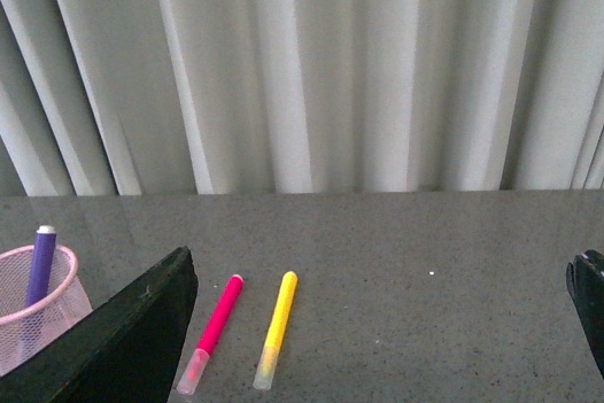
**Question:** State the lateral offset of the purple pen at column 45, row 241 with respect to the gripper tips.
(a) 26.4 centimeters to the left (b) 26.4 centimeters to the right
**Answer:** a

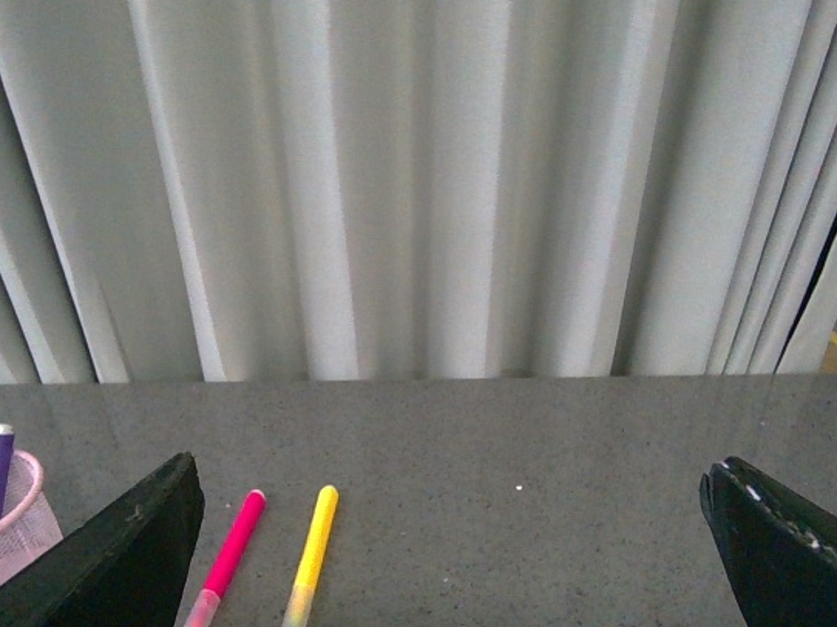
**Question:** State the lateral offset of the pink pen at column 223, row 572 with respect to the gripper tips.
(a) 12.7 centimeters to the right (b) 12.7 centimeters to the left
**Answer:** b

